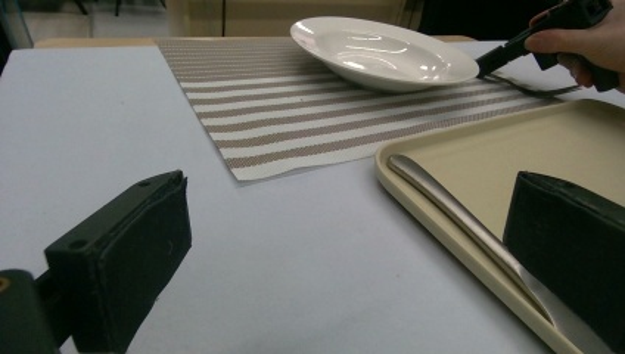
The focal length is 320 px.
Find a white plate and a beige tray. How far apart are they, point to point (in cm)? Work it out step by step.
White plate: at (389, 58), depth ≈ 41.7 cm
Beige tray: at (560, 140), depth ≈ 30.9 cm
Difference across the image ≈ 18.5 cm
Depth difference = 41.7 - 30.9 = 10.8 cm
Distance = √(difference across the image² + depth difference²) = √(18.5² + 10.8²) = 21.4 cm
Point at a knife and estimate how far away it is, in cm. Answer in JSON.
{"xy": [566, 322], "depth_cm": 14.3}
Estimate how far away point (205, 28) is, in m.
1.358
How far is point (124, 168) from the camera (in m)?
0.195
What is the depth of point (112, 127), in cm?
22.6
